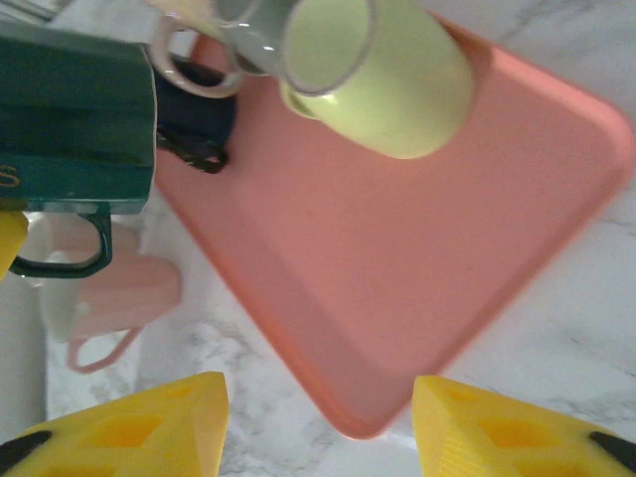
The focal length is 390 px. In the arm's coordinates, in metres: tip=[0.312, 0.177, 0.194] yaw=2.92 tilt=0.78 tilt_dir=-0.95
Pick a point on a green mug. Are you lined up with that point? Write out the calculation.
Green mug: at (78, 101)
Spot straight below the gripper: (494, 316)
Offset right in the picture ≈ -0.115 m
Offset up in the picture ≈ 0.097 m
Picture right, in the arm's axes = (cos(yaw), sin(yaw)) = (cos(2.92), sin(2.92)) = (-0.976, 0.220)
Picture up, in the arm's axes = (-sin(yaw), cos(yaw)) = (-0.220, -0.976)
Move = offset right · picture right + offset up · picture up = -0.115 · (-0.976, 0.220) + 0.097 · (-0.220, -0.976) = (0.091, -0.120) m
Target = tip + move = (0.312, 0.177) + (0.091, -0.120) = (0.403, 0.057) m
Length of the move = √(0.091² + (-0.120)²) = 0.151 m
Lined up (within 0.02 m)? 0.151 ≥ 0.02, so no
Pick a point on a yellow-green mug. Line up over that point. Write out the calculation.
Yellow-green mug: at (374, 69)
Spot straight below the gripper: (494, 316)
Offset right in the picture ≈ -0.026 m
Offset up in the picture ≈ 0.119 m
Picture right, in the arm's axes = (cos(yaw), sin(yaw)) = (cos(2.92), sin(2.92)) = (-0.976, 0.220)
Picture up, in the arm's axes = (-sin(yaw), cos(yaw)) = (-0.220, -0.976)
Move = offset right · picture right + offset up · picture up = -0.026 · (-0.976, 0.220) + 0.119 · (-0.220, -0.976) = (-0.001, -0.122) m
Target = tip + move = (0.312, 0.177) + (-0.001, -0.122) = (0.311, 0.055) m
Length of the move = √((-0.001)² + (-0.122)²) = 0.122 m
Lined up already (within 0.02 m)? 0.122 ≥ 0.02, so no
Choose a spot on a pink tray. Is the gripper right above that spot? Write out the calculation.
Pink tray: at (370, 262)
Spot straight below the gripper: (494, 316)
Offset right in the picture ≈ -0.085 m
Offset up in the picture ≈ 0.032 m
Picture right, in the arm's axes = (cos(yaw), sin(yaw)) = (cos(2.92), sin(2.92)) = (-0.976, 0.220)
Picture up, in the arm's axes = (-sin(yaw), cos(yaw)) = (-0.220, -0.976)
Move = offset right · picture right + offset up · picture up = -0.085 · (-0.976, 0.220) + 0.032 · (-0.220, -0.976) = (0.076, -0.050) m
Target = tip + move = (0.312, 0.177) + (0.076, -0.050) = (0.388, 0.127) m
Length of the move = √(0.076² + (-0.050)²) = 0.091 m
Lined up (within 0.02 m)? 0.091 ≥ 0.02, so no
